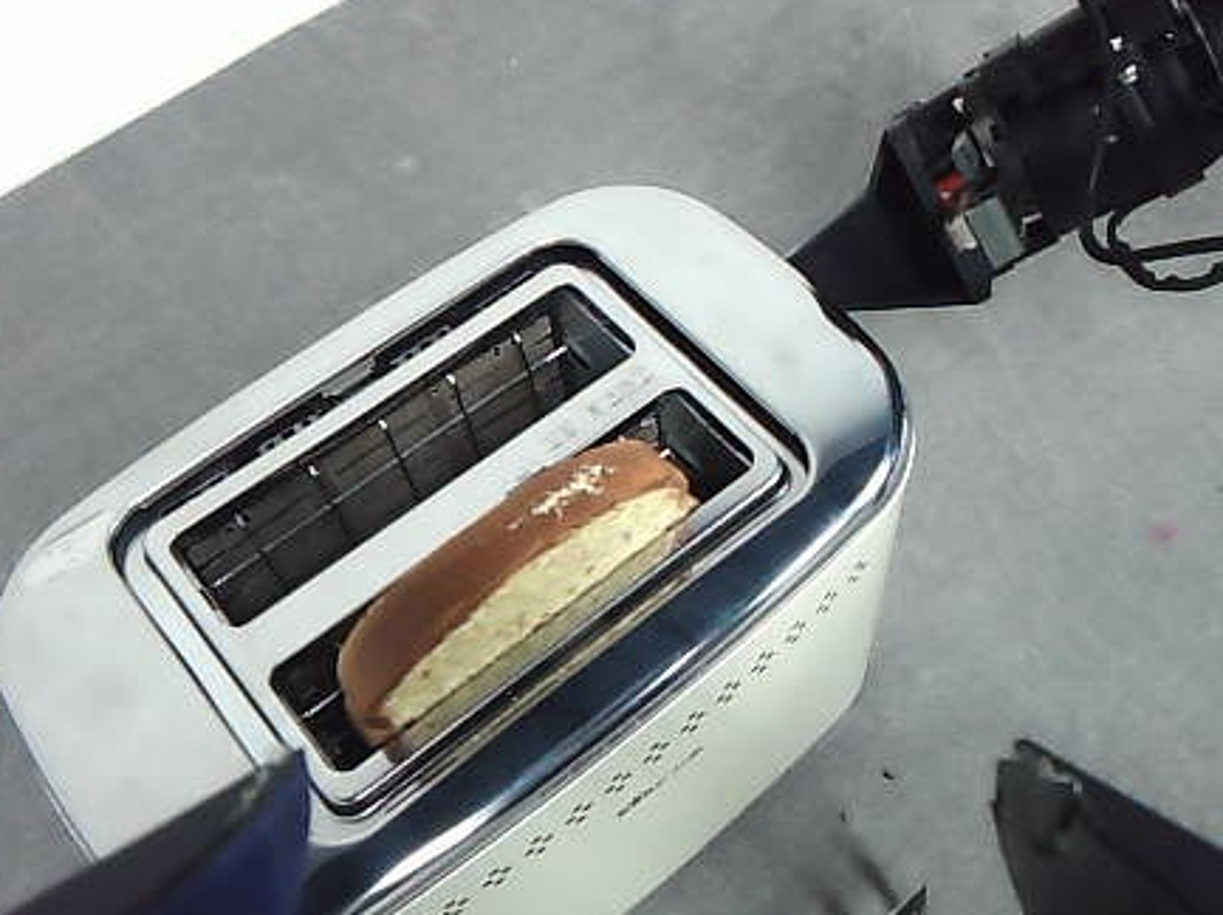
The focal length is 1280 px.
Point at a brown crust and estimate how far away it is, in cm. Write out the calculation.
Position in the image: (563, 498)
Edge pixels: (345, 699), (647, 444)
Span in pixels = √((647 − 345)² + (699 − 444)²) = 395 px
Physical span ≈ 9.4 cm
Distance from the camera = focal length × physical span / span in pixels = 1280 × 9.4 / 395 = 30.5 cm
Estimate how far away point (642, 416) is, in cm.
37.5
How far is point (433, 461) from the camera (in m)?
0.409
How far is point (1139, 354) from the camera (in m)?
0.586
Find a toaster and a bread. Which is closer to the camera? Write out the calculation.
Toaster: at (173, 619), depth ≈ 34.4 cm
Bread: at (481, 600), depth ≈ 29.5 cm
Comparison: 29.5 < 34.4
Closer to the camera: bread
